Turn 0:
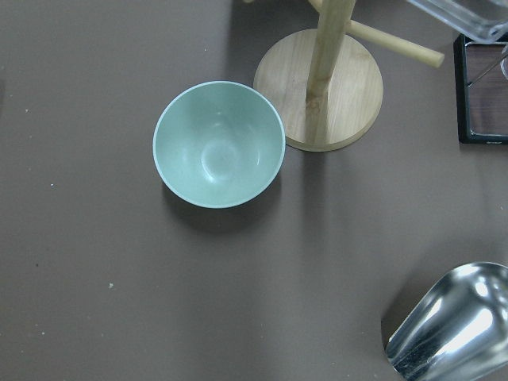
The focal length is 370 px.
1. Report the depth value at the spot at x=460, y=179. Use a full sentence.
Measured from the camera, the spot at x=460, y=179 is 16.0 inches away.
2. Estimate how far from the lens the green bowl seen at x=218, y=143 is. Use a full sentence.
The z-distance from the camera to the green bowl seen at x=218, y=143 is 16.5 inches.
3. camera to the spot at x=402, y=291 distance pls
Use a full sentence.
The distance between the camera and the spot at x=402, y=291 comes out to 15.3 inches.
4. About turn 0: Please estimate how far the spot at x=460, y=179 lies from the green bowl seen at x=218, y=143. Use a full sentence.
The distance from the spot at x=460, y=179 to the green bowl seen at x=218, y=143 is 10.8 inches.
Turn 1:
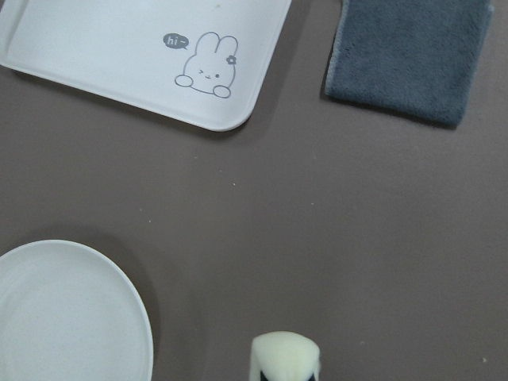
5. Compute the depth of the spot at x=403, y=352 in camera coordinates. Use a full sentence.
The spot at x=403, y=352 is at a depth of 11.8 inches.
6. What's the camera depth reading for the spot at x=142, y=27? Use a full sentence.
The spot at x=142, y=27 has a depth from the camera of 15.1 inches.
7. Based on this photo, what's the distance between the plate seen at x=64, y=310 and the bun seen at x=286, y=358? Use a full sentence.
The estimated distance from the bun seen at x=286, y=358 to the plate seen at x=64, y=310 is 10.8 inches.
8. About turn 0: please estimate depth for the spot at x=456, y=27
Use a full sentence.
The spot at x=456, y=27 is at a depth of 7.9 inches.
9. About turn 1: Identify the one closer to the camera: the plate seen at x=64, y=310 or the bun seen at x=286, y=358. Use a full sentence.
Of the plate seen at x=64, y=310 and the bun seen at x=286, y=358, the one in front from the camera's view is the bun.
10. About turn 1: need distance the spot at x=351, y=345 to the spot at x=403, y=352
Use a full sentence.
The estimated distance from the spot at x=403, y=352 to the spot at x=351, y=345 is 1.6 inches.
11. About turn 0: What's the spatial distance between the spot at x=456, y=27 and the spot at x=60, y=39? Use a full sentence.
The spot at x=60, y=39 lies at a distance from the spot at x=456, y=27 of about 17.9 inches.
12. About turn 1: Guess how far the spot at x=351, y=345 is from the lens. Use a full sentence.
From the lens, the spot at x=351, y=345 is about 12.1 inches away.
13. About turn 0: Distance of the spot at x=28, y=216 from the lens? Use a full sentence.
The scene depth at the spot at x=28, y=216 is 16.6 inches.
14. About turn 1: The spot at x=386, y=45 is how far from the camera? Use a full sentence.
The distance between the camera and the spot at x=386, y=45 comes out to 13.1 inches.
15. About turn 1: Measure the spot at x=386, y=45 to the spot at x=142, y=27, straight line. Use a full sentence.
As the crow flies, the spot at x=386, y=45 to the spot at x=142, y=27 is 9.7 inches.
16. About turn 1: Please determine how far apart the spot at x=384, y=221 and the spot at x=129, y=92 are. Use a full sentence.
The spot at x=384, y=221 and the spot at x=129, y=92 are 10.9 inches apart.
